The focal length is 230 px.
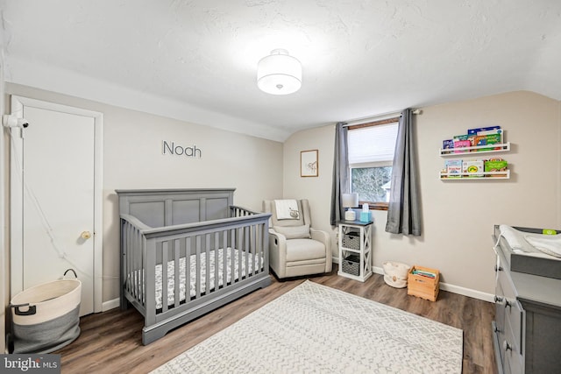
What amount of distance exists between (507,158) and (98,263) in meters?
4.23

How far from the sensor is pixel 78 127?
2.08 m

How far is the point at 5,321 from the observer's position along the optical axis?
1.66 m

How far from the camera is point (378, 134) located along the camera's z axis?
3.24 meters

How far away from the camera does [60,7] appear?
3.96ft

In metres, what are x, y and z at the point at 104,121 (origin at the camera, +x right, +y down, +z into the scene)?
(-1.73, -0.65, 2.23)

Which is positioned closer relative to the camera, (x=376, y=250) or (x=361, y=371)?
(x=361, y=371)

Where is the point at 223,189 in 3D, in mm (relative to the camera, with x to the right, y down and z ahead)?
(-794, 36, 3143)

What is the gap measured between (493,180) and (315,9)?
2.55 m

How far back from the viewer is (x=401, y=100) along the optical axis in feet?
8.38

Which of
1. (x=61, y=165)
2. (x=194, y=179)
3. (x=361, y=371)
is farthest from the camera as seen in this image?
(x=194, y=179)

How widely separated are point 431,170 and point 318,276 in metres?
1.98

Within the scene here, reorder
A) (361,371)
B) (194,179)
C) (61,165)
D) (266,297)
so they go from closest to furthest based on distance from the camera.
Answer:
1. (361,371)
2. (61,165)
3. (266,297)
4. (194,179)

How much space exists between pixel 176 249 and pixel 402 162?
2.71 meters

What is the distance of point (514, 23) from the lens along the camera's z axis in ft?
4.25

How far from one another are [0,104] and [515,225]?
4.31 metres

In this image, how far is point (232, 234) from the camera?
2451 mm

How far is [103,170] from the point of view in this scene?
223 cm

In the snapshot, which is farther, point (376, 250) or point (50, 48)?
point (376, 250)

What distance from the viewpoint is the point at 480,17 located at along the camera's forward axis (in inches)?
49.8

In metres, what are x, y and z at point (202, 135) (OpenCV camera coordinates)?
(-1.04, -0.70, 3.06)

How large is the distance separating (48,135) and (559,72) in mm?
4097
